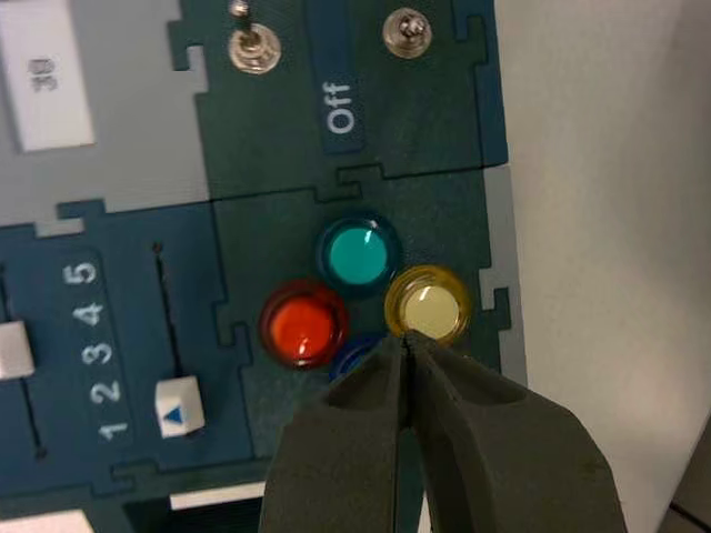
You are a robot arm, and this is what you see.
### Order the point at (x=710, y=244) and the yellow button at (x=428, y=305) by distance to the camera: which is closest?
The yellow button at (x=428, y=305).

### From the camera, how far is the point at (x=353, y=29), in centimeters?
17.0 centimeters, roughly.

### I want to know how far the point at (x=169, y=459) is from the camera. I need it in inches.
The depth is 7.3 inches.

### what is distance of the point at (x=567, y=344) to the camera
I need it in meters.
0.276 meters, roughly.

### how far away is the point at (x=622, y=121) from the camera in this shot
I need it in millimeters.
262 millimeters or so.

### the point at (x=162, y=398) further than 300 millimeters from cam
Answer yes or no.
No

